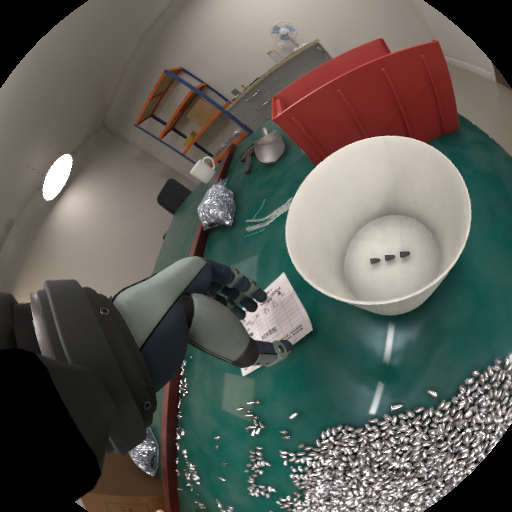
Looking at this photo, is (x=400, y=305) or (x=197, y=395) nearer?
(x=400, y=305)

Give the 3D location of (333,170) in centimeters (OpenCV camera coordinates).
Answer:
(6.3, -7.0, 13.0)

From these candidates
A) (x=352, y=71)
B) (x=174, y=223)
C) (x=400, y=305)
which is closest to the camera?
(x=400, y=305)

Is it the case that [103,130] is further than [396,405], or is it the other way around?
[103,130]

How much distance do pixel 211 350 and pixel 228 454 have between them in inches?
9.47

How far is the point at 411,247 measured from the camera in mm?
125

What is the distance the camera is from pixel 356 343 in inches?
5.20

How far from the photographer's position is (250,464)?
11.8cm

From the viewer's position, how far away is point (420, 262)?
0.12 metres

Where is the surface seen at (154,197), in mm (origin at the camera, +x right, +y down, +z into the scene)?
(-1534, -884, 2399)

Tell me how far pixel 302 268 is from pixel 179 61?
2.87 meters

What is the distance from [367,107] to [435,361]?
9.45 inches

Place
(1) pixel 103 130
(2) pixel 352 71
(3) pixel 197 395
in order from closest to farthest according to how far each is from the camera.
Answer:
(2) pixel 352 71, (3) pixel 197 395, (1) pixel 103 130

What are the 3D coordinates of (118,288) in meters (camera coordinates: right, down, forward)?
(-1.596, 0.377, 1.703)

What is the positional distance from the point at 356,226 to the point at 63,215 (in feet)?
8.92

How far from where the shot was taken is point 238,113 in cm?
154.2

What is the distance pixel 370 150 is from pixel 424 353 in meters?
0.16

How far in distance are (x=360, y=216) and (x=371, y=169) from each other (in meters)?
0.05

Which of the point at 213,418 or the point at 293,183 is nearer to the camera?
the point at 213,418

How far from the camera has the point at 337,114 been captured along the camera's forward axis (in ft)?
0.46

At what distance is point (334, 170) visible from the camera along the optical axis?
13.0cm

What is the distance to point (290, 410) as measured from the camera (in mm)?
139

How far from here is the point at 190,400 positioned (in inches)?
9.76
